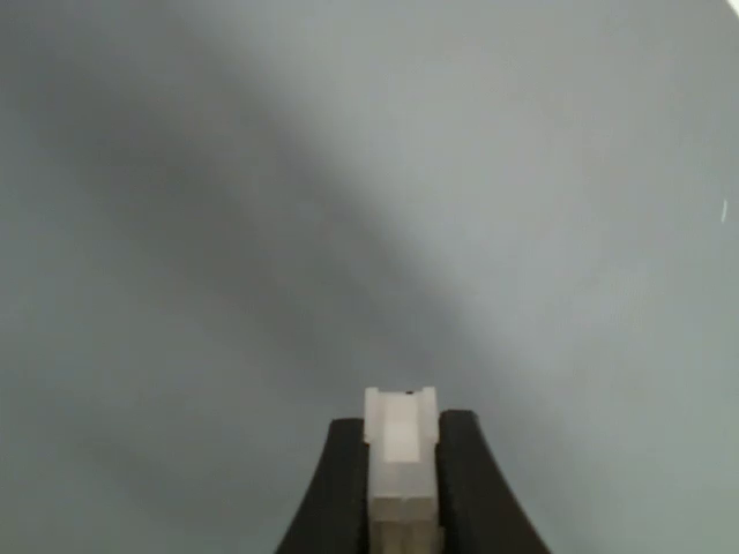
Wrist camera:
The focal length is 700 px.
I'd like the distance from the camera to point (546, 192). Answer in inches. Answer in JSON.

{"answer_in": 8.4}

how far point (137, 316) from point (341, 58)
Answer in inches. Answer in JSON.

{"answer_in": 4.0}

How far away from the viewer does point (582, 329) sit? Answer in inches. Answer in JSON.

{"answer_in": 8.9}

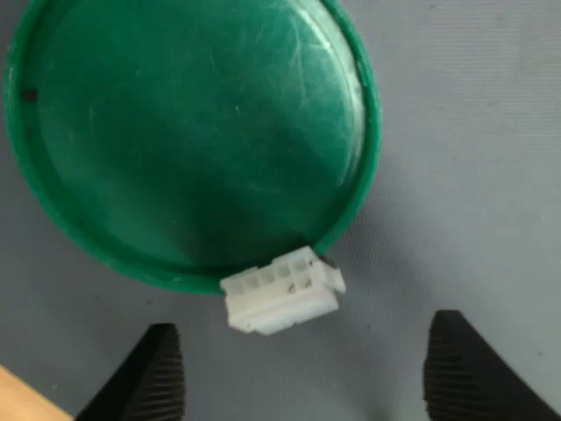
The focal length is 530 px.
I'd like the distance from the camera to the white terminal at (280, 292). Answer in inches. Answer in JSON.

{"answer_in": 5.0}

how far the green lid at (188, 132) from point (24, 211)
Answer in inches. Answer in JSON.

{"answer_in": 2.0}

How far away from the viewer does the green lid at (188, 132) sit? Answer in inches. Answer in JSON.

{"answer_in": 4.9}

